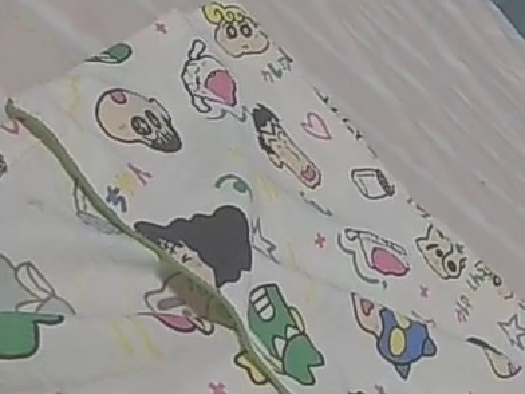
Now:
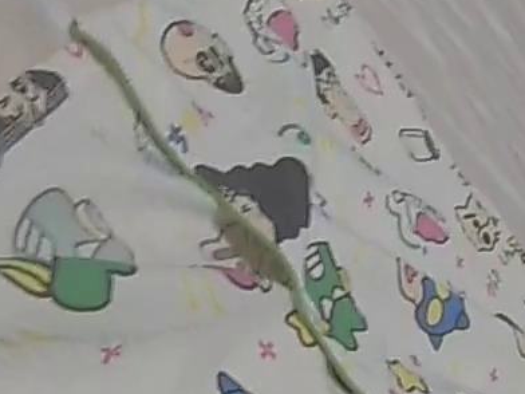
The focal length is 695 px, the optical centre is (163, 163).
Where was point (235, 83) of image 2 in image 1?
[172, 142]
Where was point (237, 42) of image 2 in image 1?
[174, 104]
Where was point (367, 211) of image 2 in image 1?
[319, 251]
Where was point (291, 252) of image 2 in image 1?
[232, 295]
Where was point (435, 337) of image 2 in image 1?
[401, 365]
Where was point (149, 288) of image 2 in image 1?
[81, 336]
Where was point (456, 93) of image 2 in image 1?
[412, 129]
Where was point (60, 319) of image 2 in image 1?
out of view
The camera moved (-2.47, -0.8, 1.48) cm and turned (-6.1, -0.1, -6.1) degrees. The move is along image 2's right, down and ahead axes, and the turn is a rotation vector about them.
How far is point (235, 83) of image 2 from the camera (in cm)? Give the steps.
Match in image 1: (172, 142)
Lens distortion: small
Corrected for the turn = (172, 142) rotated by (6.1, 0.1, 6.1) degrees = (179, 69)
Disparity in x = 179 - 235 = -56 px
Pixels from centre = 179 - 163 = 16 px
Depth = (focal length * move right - pixels from centre * move ahead) / disparity = (695 * (-2.47) - 16 * 1.48) / (-56) = (-1716.65 - 23.68) / (-56) = -1740.33 / (-56) = 31.1 cm
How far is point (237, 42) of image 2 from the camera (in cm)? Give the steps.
Match in image 1: (174, 104)
Lens distortion: small
Corrected for the turn = (174, 104) rotated by (6.1, 0.1, 6.1) degrees = (186, 30)
Disparity in x = 186 - 237 = -51 px
Pixels from centre = 186 - 163 = 23 px
Depth = (focal length * move right - pixels from centre * move ahead) / disparity = (695 * (-2.47) - 23 * 1.48) / (-51) = (-1716.65 - 34.04) / (-51) = -1750.69 / (-51) = 34.3 cm
